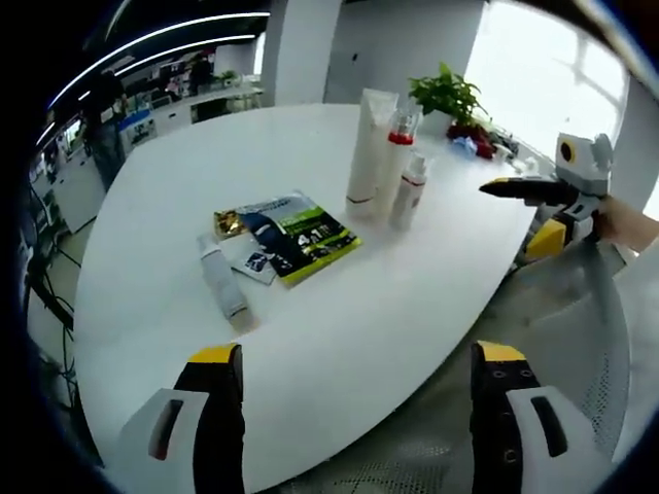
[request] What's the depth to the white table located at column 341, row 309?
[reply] around 222 mm
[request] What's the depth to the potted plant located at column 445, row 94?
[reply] around 739 mm
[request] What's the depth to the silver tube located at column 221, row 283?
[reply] around 186 mm
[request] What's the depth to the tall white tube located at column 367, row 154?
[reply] around 248 mm
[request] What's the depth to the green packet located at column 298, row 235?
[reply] around 276 mm
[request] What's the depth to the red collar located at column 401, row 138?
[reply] around 259 mm
